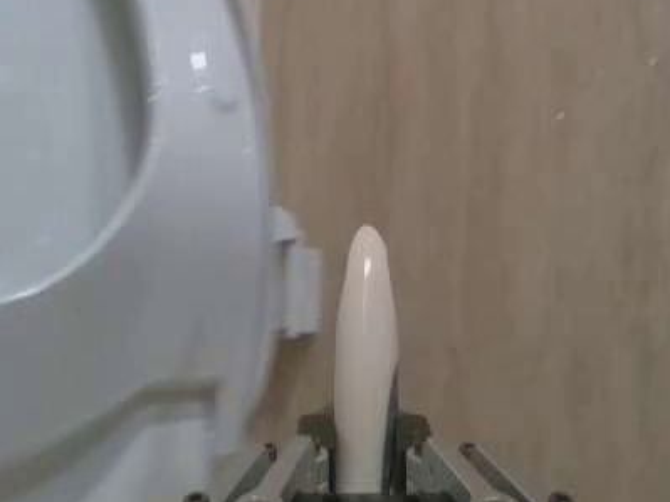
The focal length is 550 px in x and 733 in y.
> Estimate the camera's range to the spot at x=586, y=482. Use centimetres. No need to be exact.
~49cm
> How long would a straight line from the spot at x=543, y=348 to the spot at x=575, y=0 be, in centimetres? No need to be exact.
~26cm
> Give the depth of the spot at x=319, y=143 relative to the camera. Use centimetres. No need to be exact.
~75cm
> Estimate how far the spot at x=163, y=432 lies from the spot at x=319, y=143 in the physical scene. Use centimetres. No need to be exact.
~44cm
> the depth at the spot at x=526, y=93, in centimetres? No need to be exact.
~56cm
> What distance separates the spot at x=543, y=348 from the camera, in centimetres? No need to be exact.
~52cm
